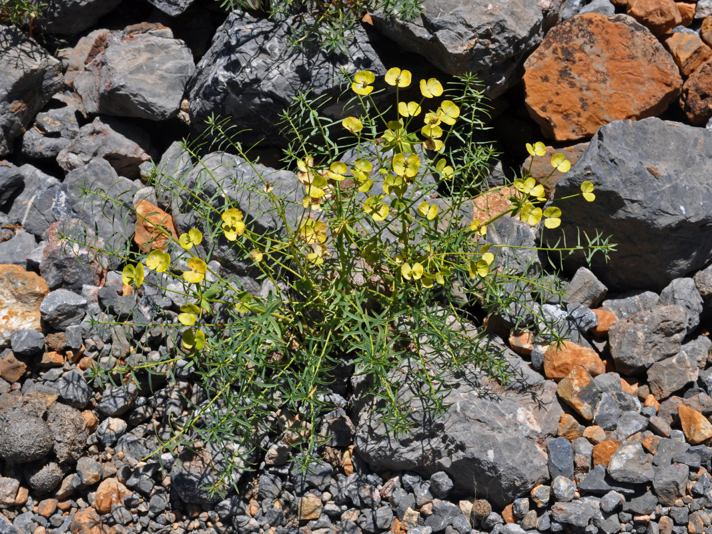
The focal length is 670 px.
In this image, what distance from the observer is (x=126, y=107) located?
131 inches

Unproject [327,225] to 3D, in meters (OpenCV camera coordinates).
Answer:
(-0.13, -0.18, 2.99)

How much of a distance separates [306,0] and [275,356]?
1.73 metres

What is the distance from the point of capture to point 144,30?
348cm

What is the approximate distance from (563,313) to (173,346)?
1656mm

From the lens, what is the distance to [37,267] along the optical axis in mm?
2982

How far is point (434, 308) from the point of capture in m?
2.75

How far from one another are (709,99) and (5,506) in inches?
139

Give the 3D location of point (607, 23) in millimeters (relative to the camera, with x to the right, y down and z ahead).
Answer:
(1198, -1162, 3187)

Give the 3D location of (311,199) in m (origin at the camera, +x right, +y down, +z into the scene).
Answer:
(-0.16, -0.25, 2.47)

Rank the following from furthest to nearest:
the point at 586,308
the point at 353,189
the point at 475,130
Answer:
1. the point at 475,130
2. the point at 586,308
3. the point at 353,189

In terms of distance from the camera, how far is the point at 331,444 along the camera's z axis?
2676 millimetres

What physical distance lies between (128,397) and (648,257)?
2.26m

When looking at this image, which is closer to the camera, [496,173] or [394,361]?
[394,361]

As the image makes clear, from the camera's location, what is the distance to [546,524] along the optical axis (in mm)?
2455

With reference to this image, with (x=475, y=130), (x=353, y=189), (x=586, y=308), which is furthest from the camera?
(x=475, y=130)

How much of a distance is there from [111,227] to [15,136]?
79 cm

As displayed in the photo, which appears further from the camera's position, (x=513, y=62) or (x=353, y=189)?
(x=513, y=62)

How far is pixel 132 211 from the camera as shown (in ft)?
9.33

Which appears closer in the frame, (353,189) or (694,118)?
(353,189)

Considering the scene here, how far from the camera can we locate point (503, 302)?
2.64 meters

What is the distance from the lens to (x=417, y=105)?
7.47ft

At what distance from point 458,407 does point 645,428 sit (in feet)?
2.46
